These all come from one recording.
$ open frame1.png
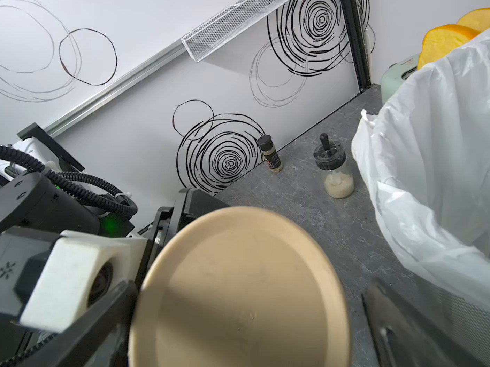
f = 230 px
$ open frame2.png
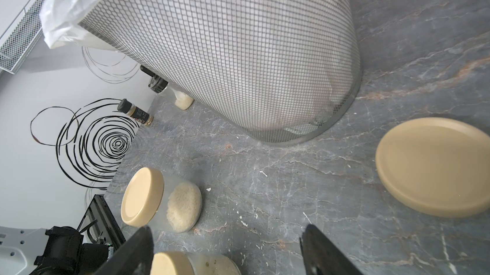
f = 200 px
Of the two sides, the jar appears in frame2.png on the left.
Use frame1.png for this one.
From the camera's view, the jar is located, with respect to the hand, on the right.
